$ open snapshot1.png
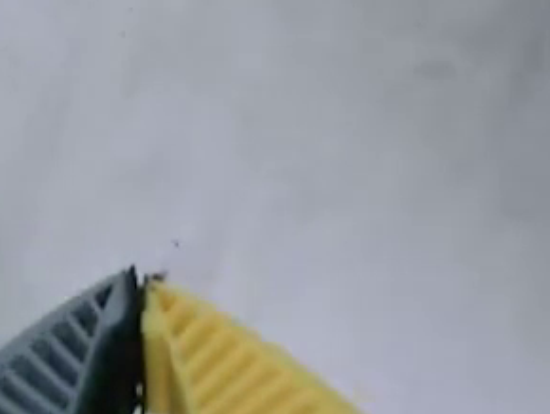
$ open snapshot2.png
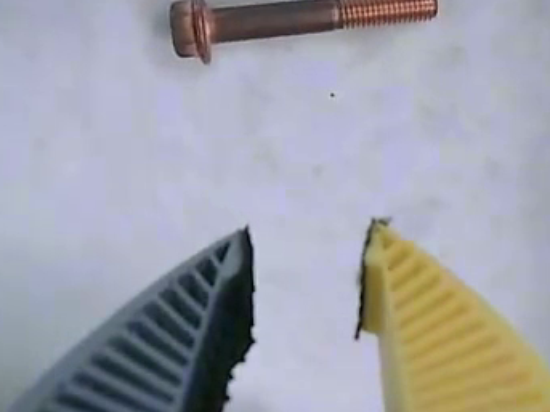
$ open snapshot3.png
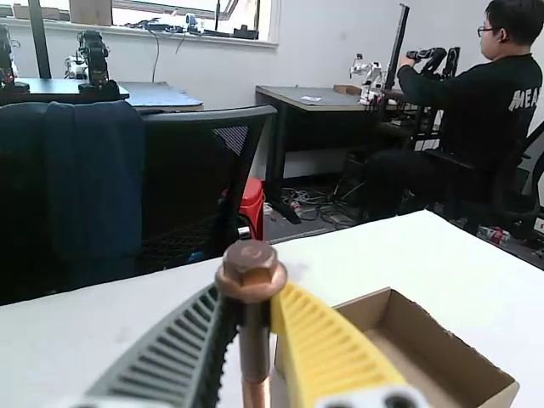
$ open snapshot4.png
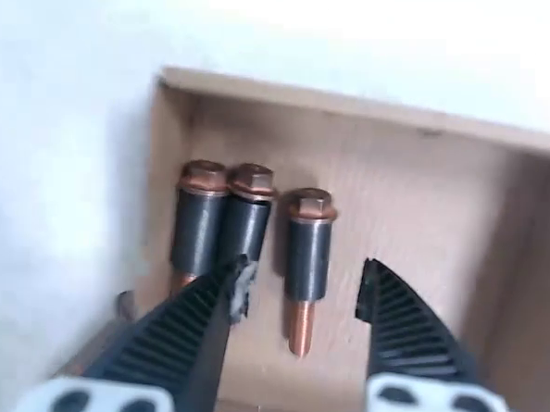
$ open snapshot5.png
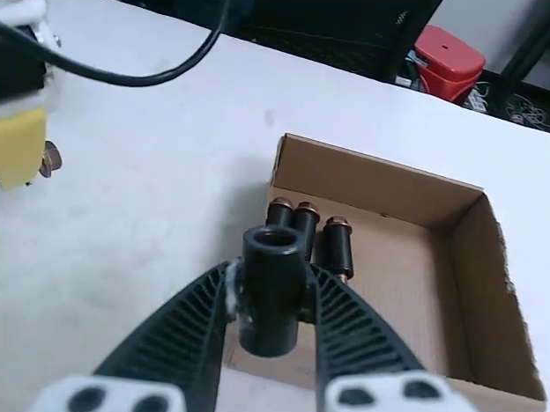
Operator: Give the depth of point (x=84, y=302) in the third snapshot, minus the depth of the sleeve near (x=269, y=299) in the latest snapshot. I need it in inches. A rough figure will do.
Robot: 14 inches
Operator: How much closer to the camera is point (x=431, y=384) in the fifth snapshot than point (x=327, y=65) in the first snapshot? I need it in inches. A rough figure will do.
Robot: 5 inches
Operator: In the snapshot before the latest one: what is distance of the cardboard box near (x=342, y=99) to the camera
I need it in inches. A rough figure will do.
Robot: 5 inches
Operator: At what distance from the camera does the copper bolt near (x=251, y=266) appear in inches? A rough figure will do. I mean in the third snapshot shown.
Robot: 4 inches
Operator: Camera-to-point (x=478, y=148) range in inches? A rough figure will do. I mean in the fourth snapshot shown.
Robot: 7 inches
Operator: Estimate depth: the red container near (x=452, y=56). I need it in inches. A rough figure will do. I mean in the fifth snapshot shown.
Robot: 54 inches
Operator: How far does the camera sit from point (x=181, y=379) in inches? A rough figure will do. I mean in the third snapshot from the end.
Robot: 3 inches
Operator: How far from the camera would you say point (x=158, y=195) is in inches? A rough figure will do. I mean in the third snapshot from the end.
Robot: 26 inches
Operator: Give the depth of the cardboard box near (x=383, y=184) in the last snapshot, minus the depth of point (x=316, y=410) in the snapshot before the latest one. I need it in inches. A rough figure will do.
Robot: 4 inches
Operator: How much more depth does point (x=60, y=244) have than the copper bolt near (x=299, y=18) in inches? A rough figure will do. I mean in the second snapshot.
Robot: 2 inches
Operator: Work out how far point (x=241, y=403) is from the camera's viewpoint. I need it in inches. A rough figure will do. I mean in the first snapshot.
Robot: 4 inches
